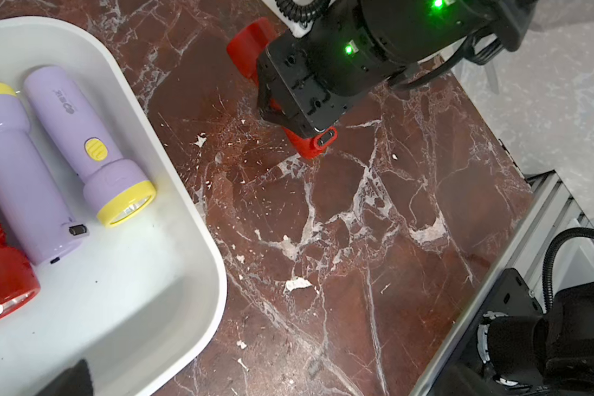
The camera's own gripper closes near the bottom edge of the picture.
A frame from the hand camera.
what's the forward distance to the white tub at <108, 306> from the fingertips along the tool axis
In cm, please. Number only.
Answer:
14.5
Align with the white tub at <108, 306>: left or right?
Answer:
left
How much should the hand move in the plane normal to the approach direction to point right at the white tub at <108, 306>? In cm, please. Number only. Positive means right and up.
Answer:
[-11.9, -11.8]
